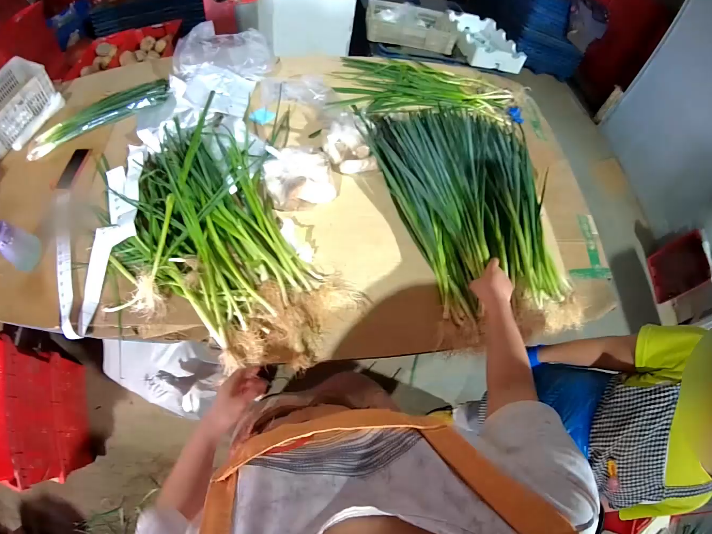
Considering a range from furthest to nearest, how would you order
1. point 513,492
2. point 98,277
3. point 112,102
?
point 112,102, point 98,277, point 513,492

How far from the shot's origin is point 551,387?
67.8cm

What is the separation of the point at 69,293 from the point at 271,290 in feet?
1.71

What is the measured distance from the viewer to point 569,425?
0.53m

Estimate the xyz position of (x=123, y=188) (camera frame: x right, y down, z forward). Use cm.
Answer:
(-62.2, -20.4, 70.9)

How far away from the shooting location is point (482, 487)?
0.667 feet

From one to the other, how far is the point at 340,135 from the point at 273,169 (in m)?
0.20

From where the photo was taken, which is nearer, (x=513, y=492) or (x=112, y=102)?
(x=513, y=492)

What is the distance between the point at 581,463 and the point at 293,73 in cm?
122.5

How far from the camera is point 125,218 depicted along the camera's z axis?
65.7 centimetres

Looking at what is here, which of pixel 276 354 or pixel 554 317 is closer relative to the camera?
pixel 276 354

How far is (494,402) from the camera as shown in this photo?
17.02 inches

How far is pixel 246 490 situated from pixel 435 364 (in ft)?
5.37

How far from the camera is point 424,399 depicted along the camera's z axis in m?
1.44

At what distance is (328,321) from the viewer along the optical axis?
0.69 metres

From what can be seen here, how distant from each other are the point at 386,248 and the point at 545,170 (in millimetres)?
643

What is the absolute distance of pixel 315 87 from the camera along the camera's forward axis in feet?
3.02

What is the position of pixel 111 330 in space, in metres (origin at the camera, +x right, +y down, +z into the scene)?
(-0.561, 0.160, 0.604)

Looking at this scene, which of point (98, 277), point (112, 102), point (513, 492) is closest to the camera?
point (513, 492)

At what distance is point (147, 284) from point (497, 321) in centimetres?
67.7

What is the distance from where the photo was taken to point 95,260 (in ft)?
2.00

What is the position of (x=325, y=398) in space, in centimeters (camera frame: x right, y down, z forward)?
(-5.1, 23.4, 55.1)
